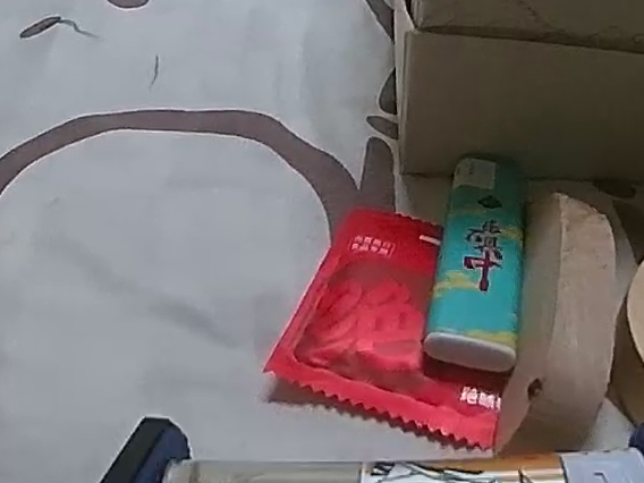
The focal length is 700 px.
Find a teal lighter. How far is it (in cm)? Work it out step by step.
Pixel: (475, 305)
Edges: (438, 257), (522, 268)
Size in the image = √((522 - 438)² + (268 - 257)²) = 85 px
True size ≈ 2.1 cm
Distance from the camera = focal length × true size / size in the image = 700 × 2.1 / 85 = 17.3 cm
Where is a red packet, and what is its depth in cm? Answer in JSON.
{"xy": [349, 346], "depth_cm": 15.8}
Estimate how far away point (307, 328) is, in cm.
16.1
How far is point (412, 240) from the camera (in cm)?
18.5
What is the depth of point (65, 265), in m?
0.170
